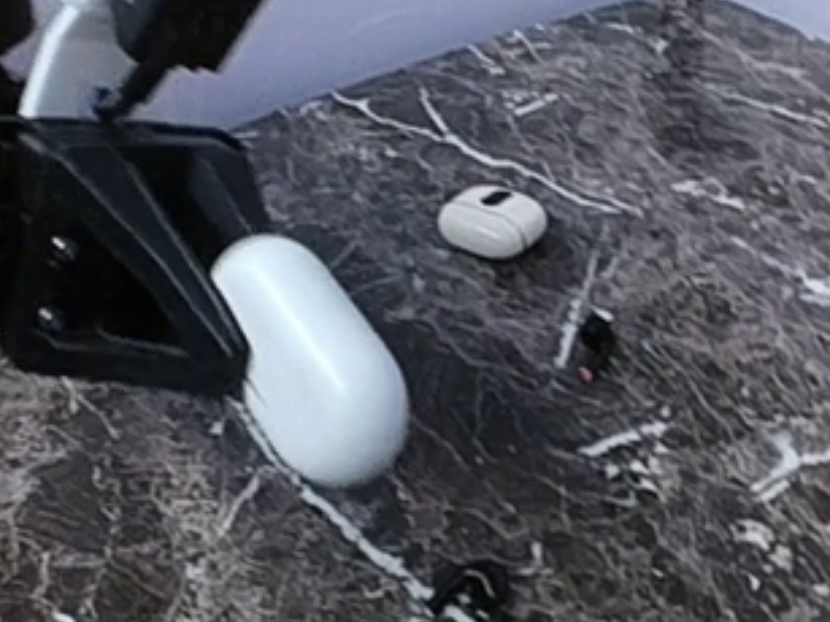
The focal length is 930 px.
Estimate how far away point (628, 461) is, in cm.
37.2
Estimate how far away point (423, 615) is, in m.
0.330
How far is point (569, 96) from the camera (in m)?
0.610
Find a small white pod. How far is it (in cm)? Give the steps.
Location: (328, 398)
Edge pixels: (247, 399), (366, 320)
Apparent span = √((366 - 247)² + (399 - 320)²) = 143 px
Physical span ≈ 3.4 cm
Distance = focal length × physical span / apparent span = 930 × 3.4 / 143 = 22.1 cm
